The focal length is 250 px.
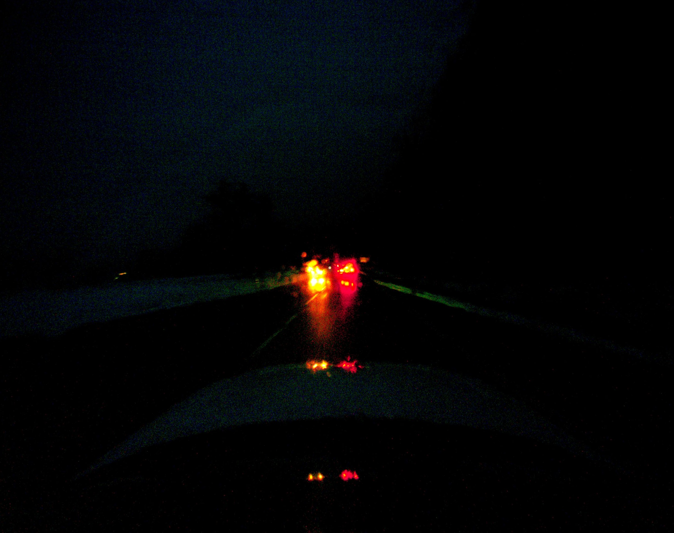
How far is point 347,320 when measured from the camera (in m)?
7.14

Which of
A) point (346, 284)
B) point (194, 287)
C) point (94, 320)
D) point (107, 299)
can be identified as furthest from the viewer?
point (346, 284)

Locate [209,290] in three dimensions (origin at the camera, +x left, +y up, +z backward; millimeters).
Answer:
(9146, -1764, -17497)

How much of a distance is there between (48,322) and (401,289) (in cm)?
1482

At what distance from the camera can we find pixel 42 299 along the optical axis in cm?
1548

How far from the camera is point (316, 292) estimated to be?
1522cm

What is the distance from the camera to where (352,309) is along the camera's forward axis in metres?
9.08

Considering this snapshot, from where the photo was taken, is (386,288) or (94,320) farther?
(386,288)

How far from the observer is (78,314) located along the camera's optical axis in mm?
9611

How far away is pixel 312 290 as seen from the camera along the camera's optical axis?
668 inches

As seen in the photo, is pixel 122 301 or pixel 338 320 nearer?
pixel 338 320

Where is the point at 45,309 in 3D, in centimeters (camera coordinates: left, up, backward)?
(1300, -190, -1106)

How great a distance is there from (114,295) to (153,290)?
82.0 inches

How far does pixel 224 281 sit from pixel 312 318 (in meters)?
18.6

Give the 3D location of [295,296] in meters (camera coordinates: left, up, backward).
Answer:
(2.48, -1.68, -13.59)

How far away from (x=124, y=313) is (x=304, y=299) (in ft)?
24.9

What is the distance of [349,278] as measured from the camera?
33222 mm

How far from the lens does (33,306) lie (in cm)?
1236

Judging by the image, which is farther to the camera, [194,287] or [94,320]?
[194,287]

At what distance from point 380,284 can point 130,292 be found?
17625mm

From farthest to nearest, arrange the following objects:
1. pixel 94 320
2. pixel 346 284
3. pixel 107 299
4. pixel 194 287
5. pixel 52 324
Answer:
pixel 346 284
pixel 194 287
pixel 107 299
pixel 52 324
pixel 94 320

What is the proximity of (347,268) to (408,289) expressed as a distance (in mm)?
19247

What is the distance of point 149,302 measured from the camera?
1281 cm
